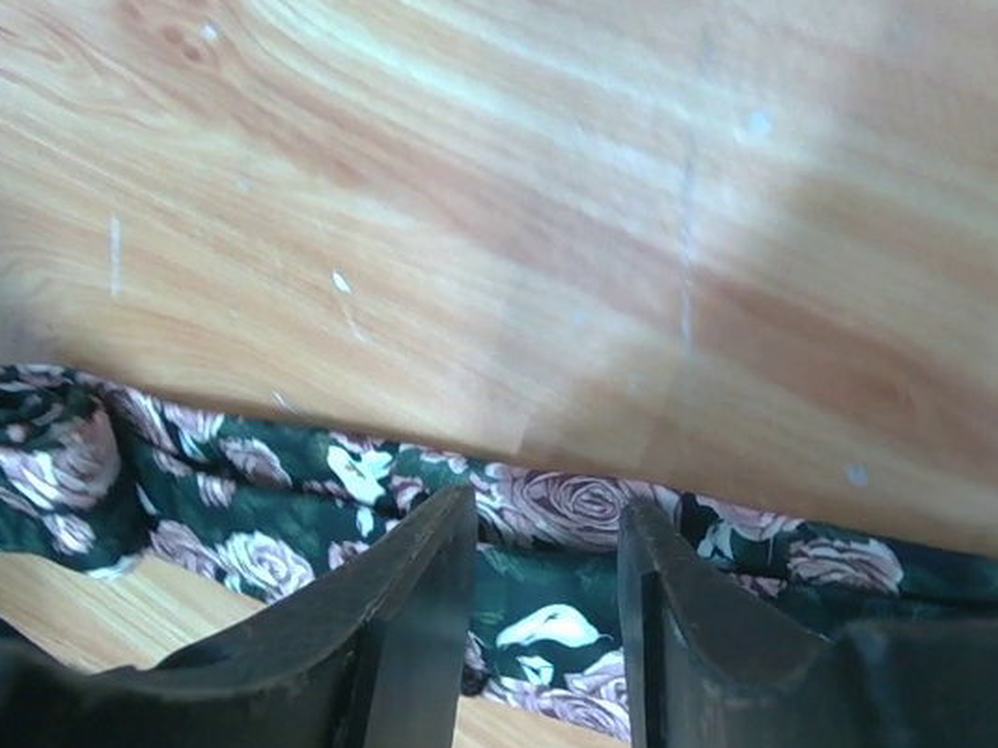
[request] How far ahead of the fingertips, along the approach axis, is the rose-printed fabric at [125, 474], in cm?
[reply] Approx. 3.9 cm
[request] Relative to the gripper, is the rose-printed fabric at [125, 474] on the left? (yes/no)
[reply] Yes
